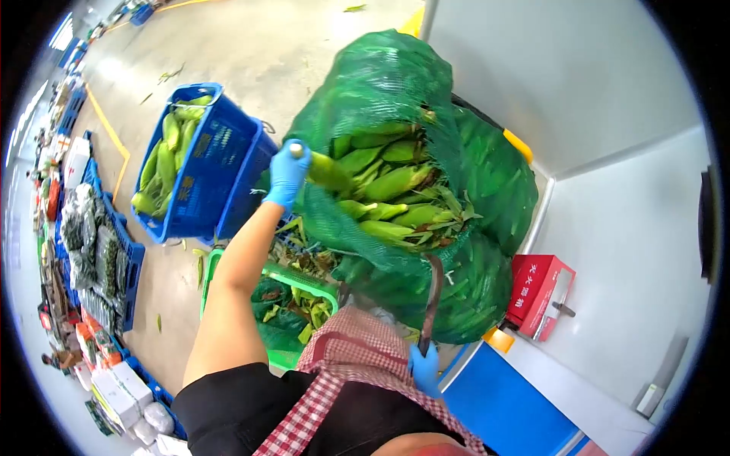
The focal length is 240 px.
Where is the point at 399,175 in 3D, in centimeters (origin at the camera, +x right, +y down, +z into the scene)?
(12.0, -15.3, 69.7)

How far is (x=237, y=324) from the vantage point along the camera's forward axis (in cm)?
23.4

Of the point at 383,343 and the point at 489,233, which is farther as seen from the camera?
the point at 489,233

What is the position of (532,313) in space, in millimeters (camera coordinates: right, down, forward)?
(721, 366, 729)

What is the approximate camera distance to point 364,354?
56.4 cm

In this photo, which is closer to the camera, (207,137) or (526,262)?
(207,137)

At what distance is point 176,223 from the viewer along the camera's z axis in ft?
2.345

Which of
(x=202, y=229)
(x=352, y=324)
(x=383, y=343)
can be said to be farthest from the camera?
(x=202, y=229)

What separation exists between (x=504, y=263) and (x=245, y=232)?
102.7 centimetres

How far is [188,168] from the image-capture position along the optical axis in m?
0.686

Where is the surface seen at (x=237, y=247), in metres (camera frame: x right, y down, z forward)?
(-0.194, 0.034, 0.333)

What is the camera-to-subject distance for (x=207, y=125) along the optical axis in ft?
2.251

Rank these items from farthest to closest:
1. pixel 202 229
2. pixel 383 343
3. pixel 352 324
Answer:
1. pixel 202 229
2. pixel 352 324
3. pixel 383 343

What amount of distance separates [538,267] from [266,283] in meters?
1.295

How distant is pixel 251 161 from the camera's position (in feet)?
3.336

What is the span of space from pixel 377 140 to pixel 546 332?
107.2cm

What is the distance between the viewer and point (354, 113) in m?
0.566

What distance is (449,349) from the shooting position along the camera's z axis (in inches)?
50.04

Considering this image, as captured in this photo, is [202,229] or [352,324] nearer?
[352,324]

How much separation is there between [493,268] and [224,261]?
0.993 metres

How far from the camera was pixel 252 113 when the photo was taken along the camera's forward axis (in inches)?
50.74

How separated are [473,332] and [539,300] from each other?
0.327 m

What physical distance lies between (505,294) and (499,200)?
425mm
